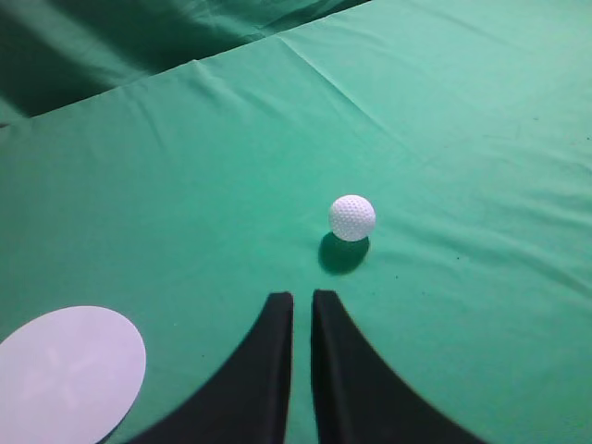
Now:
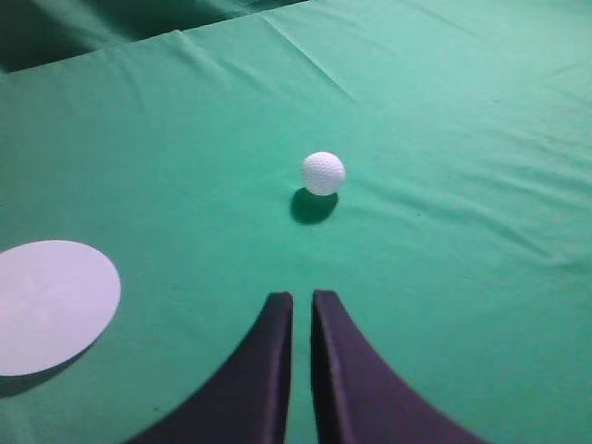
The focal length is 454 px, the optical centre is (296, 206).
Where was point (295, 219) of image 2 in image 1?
[324, 269]
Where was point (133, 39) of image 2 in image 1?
[151, 73]
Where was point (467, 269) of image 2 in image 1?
[516, 322]
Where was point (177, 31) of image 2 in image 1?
[194, 61]
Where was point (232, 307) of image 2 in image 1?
hidden
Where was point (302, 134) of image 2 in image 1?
[326, 169]
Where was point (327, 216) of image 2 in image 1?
[359, 264]
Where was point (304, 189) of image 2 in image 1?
[332, 234]
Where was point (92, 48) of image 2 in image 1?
[111, 86]
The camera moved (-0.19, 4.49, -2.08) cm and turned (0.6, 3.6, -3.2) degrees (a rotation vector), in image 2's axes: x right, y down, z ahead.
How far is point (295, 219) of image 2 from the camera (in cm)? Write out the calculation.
In image 1: (324, 269)
Lens distortion: small
Corrected for the turn = (324, 269) rotated by (-0.6, -3.6, 3.2) degrees = (292, 274)
Shift in y = 274 - 219 = 55 px
Pixels from centre = 274 - 206 = 68 px
Depth = (focal length × move down - pixels from centre × move ahead) / shift = (454 × 4.49 - 68 × (-2.08)) / 55 = (2038.46 - (-141.44)) / 55 = 2179.9 / 55 = 39.6 cm
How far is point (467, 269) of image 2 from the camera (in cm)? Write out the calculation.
In image 1: (516, 322)
Lens distortion: small
Corrected for the turn = (516, 322) rotated by (-0.6, -3.6, 3.2) degrees = (476, 335)
Shift in y = 335 - 269 = 66 px
Pixels from centre = 335 - 206 = 129 px
Depth = (focal length × move down - pixels from centre × move ahead) / shift = (454 × 4.49 - 129 × (-2.08)) / 66 = (2038.46 - (-268.32)) / 66 = 2306.78 / 66 = 35.0 cm
